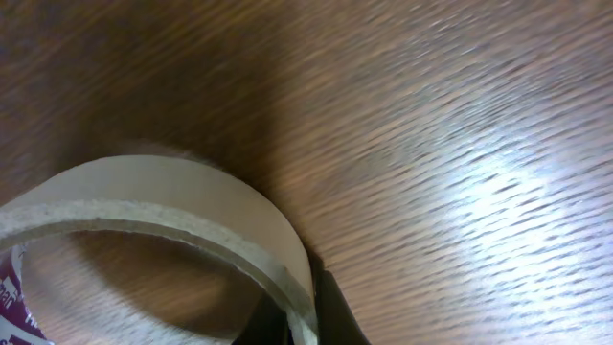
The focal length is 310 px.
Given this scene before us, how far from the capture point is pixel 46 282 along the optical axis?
10.2 cm

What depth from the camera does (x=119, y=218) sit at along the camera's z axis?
0.06 m

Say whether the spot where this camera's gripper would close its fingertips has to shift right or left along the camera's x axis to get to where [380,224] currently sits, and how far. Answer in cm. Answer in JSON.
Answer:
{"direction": "right", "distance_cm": 2.2}

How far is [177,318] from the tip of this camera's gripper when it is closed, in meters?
0.05

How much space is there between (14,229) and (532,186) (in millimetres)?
121

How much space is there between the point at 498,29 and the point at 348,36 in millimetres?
32

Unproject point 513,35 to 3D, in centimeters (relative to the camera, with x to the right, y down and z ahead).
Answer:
(4.6, -2.9, 6.7)

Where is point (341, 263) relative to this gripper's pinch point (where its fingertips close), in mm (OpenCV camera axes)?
(12, -7, 1)

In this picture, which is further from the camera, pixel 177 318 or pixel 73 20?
pixel 177 318

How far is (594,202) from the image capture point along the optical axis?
3.25 inches

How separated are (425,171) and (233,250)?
52 mm

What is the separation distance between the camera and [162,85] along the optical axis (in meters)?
0.07

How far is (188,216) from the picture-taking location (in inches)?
2.50

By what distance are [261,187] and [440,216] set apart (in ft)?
0.17

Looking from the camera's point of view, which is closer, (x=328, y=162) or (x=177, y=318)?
(x=328, y=162)

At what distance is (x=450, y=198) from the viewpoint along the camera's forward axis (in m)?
0.08

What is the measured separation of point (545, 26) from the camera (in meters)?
0.07

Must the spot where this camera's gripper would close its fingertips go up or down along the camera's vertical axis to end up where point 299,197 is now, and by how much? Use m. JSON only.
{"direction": "up", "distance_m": 0.028}

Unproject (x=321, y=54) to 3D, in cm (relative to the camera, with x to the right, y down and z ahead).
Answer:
(0.4, -2.7, 7.0)

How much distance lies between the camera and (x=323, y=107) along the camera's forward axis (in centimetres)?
7.5

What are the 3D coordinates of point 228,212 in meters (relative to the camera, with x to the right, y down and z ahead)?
(-0.017, 0.009, 0.070)

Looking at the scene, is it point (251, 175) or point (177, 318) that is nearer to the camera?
point (251, 175)

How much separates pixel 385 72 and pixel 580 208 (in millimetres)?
66

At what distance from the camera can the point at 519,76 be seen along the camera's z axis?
0.230 feet

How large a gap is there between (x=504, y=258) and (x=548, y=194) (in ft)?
0.07
